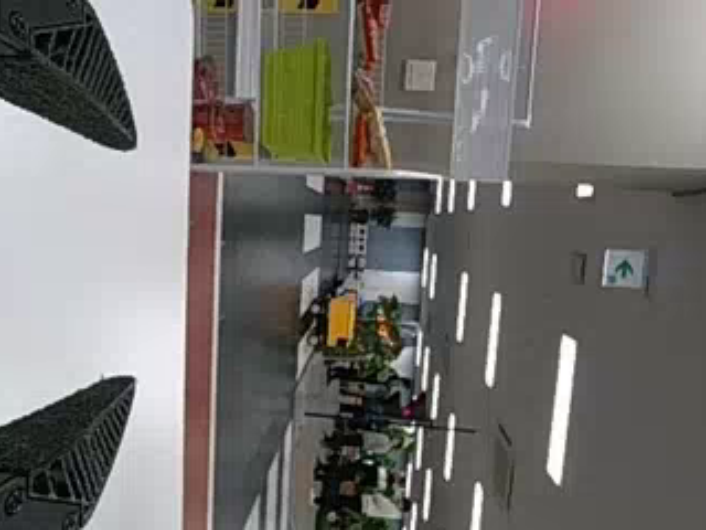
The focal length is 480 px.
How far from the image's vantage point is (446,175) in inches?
66.41

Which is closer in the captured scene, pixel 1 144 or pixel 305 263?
pixel 1 144

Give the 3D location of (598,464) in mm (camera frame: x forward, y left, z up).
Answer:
(3511, -1749, -1428)

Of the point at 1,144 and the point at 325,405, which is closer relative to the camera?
the point at 1,144

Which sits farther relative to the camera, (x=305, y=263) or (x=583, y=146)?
(x=305, y=263)

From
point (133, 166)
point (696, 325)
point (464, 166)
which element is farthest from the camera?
point (696, 325)

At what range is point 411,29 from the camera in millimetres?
2041

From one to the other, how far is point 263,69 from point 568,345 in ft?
11.950

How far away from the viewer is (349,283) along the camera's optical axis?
10206 millimetres

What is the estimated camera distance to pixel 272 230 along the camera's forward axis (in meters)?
4.611

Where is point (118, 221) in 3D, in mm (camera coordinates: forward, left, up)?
(401, 204, 37)

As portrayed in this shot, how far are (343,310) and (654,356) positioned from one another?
18.547 ft

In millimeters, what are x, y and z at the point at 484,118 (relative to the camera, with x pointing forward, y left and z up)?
(1619, -434, 490)

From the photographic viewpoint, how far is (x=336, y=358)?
8830 mm

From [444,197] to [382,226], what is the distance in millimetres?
1385

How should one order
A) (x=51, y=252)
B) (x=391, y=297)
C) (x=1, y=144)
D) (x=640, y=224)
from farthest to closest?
(x=391, y=297) → (x=640, y=224) → (x=51, y=252) → (x=1, y=144)

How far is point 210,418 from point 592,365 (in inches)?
111.53

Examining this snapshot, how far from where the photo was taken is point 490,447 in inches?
245.72

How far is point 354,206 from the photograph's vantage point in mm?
10118

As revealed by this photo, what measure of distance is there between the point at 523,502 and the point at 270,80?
4.983 meters

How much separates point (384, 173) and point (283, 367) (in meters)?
4.427

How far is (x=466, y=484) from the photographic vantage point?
7.188m

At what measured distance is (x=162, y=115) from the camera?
468mm
